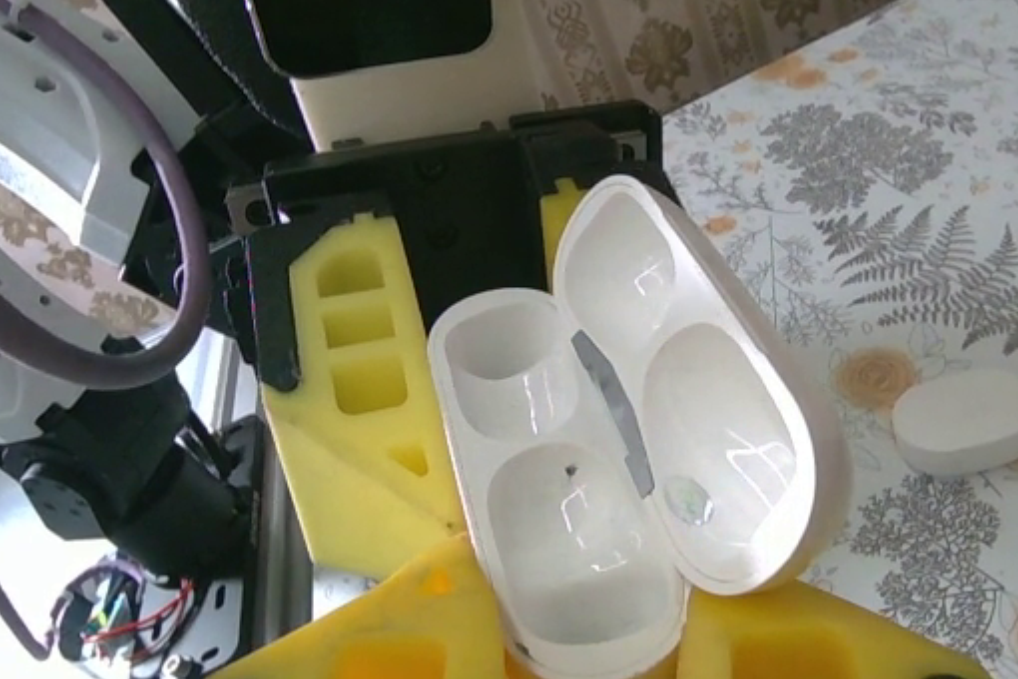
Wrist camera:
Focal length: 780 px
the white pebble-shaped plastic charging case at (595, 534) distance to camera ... 8.5 centimeters.
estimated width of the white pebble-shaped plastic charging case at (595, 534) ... 3.9 centimeters.
